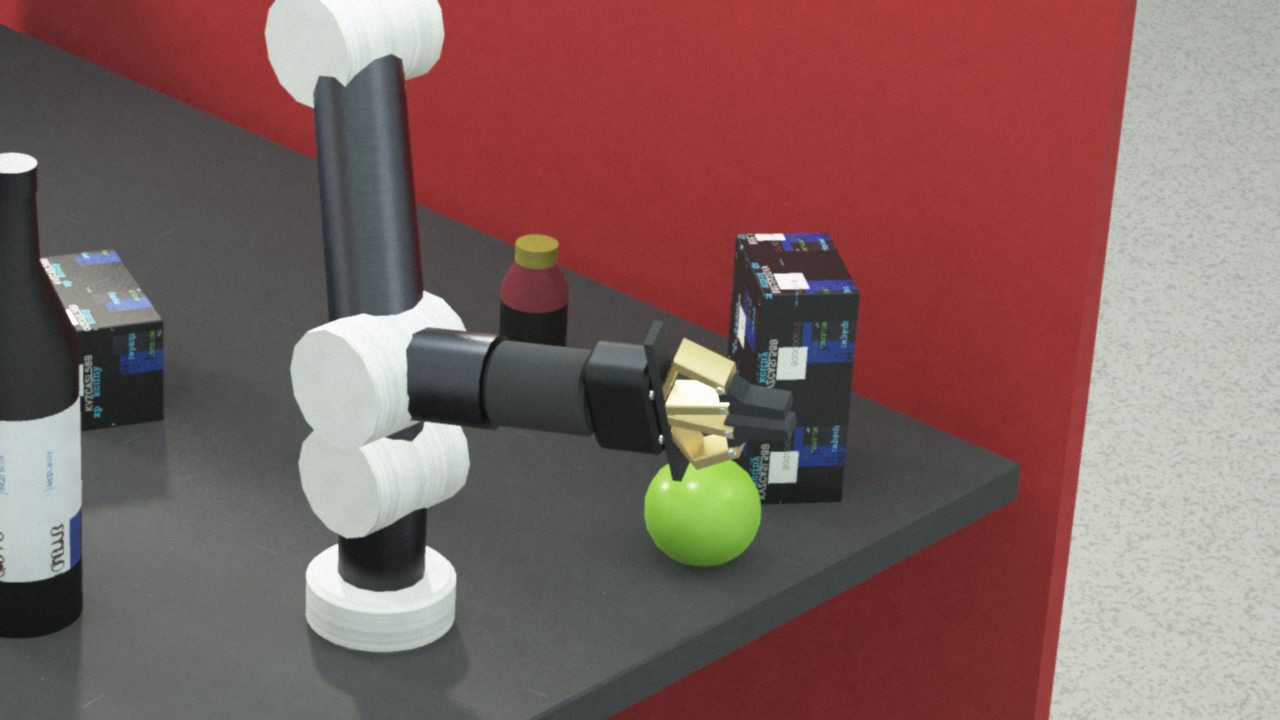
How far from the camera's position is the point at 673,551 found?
7.620 ft

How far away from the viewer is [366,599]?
87.17 inches

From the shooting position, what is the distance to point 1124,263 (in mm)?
5145

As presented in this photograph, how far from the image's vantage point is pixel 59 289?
248.9 cm

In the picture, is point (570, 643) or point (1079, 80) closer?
point (570, 643)

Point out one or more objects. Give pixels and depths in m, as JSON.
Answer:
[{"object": "box", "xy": [111, 339], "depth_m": 2.445}]

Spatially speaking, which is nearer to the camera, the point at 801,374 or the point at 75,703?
the point at 75,703

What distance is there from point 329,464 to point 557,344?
1.284 ft

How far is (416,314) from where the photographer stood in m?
2.04

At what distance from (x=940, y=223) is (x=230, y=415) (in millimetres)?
514

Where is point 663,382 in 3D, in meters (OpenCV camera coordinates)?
(0.013, 0.012, 1.968)

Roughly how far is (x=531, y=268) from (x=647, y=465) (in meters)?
0.17

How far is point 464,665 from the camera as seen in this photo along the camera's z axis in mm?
2218

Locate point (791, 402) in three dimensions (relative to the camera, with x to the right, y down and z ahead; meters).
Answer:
(0.082, 0.023, 1.966)

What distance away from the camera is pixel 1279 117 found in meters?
5.68

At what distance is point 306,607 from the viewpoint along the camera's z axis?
2249 millimetres

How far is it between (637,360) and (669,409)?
0.03 meters

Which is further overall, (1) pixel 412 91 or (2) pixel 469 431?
(1) pixel 412 91
